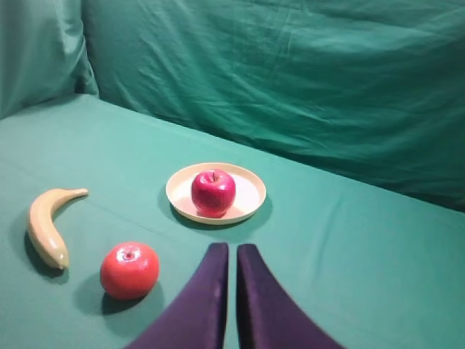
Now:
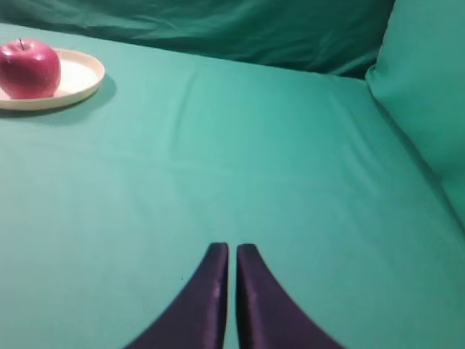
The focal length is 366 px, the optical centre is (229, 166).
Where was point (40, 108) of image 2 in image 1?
[217, 223]
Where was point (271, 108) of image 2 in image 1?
[411, 251]
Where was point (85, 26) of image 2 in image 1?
[254, 138]
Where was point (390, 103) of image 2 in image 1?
out of view
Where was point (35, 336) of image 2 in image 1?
out of view
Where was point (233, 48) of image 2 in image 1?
[379, 173]
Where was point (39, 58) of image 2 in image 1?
[223, 187]
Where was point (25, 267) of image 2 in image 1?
out of view
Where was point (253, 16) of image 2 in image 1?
[403, 150]
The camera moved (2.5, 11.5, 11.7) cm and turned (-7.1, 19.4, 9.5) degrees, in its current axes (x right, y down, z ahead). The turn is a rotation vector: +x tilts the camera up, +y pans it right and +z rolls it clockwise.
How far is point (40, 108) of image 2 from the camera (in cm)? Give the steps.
Match in image 1: (217, 223)
Lens distortion: small
With the camera's turn undone = (217, 223) rotated by (7.1, -19.4, -9.5) degrees = (95, 191)
Parallax in y = 191 - 108 = 83 px
Pixels from centre = 191 - 166 = 25 px
Depth = (focal length * move down - pixels from centre * move ahead) / parallax = (366 * 11.5 - 25 * 11.7) / 83 = (4209 - 292.5) / 83 = 3916.5 / 83 = 47.2 cm
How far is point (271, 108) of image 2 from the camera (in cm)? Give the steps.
Match in image 1: (411, 251)
Lens distortion: small
With the camera's turn undone = (411, 251) rotated by (7.1, -19.4, -9.5) degrees = (279, 180)
Parallax in y = 180 - 108 = 72 px
Pixels from centre = 180 - 166 = 14 px
Depth = (focal length * move down - pixels from centre * move ahead) / parallax = (366 * 11.5 - 14 * 11.7) / 72 = (4209 - 163.8) / 72 = 4045.2 / 72 = 56.2 cm
